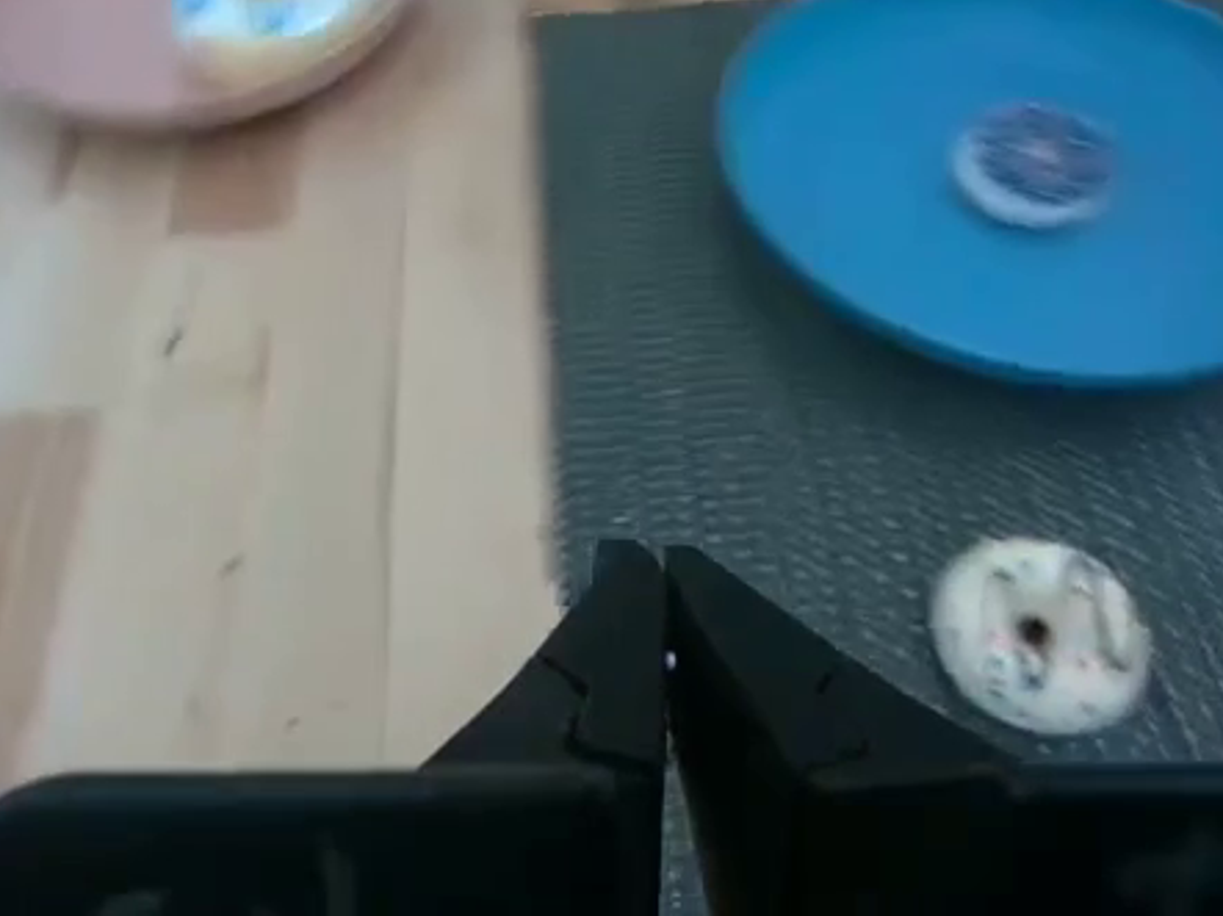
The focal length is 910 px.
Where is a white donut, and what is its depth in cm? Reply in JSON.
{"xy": [1041, 635], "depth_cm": 21.8}
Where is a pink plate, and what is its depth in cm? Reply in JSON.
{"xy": [67, 6], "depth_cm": 39.0}
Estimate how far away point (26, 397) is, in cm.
28.7
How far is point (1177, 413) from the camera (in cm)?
26.8
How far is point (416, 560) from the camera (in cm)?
25.2
